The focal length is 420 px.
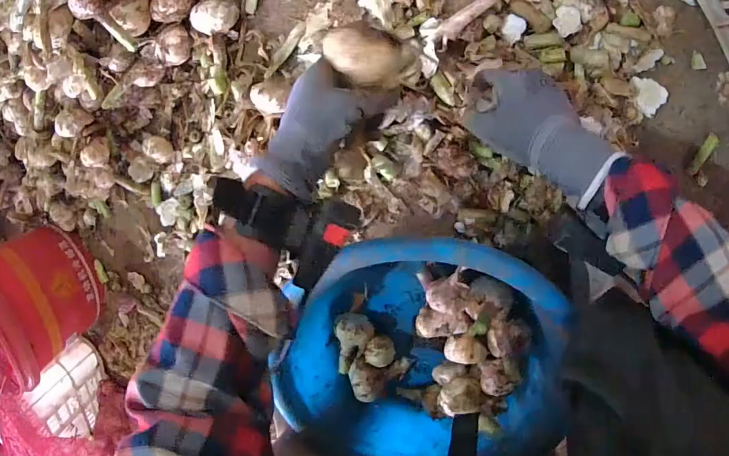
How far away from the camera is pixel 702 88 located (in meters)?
0.345

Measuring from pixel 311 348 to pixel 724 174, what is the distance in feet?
1.879

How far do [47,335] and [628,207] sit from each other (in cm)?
76.2

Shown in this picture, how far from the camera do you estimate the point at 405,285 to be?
514 mm

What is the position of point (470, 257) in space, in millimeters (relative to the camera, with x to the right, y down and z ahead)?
(90, 26, 350)

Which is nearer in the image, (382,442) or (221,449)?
(221,449)

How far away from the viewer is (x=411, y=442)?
1.764 ft

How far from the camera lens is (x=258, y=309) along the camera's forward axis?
25.6 centimetres

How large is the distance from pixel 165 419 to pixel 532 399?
0.446m

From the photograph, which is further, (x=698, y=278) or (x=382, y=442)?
(x=382, y=442)

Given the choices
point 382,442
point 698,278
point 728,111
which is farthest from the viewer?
point 382,442

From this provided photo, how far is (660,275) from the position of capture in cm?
22.3

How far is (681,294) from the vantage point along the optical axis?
21.9 centimetres

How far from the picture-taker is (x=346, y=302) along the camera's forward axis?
20.75 inches

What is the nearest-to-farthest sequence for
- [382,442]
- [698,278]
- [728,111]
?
[698,278], [728,111], [382,442]

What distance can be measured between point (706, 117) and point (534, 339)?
34.9 cm

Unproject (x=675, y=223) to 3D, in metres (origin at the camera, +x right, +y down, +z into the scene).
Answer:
(0.196, -0.001, 0.210)

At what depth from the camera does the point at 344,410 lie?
1.749 feet

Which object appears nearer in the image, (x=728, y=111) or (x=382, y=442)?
(x=728, y=111)

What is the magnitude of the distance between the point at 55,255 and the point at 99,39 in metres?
0.397

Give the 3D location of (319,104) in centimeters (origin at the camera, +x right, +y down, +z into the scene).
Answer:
(-3.2, -8.4, 27.8)

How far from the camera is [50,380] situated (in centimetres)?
62.3

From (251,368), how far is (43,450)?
29.98 inches
